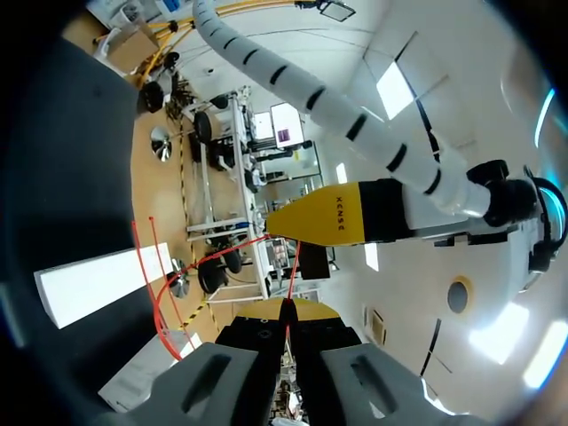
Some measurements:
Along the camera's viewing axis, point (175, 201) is 1.67 meters out.
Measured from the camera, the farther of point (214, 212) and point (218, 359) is point (214, 212).
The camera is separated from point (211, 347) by 0.08 meters.
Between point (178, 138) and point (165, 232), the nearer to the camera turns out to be point (165, 232).
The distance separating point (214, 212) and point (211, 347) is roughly 2.90 meters.
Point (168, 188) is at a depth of 1.55 meters.
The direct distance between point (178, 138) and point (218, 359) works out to 2.35 meters.
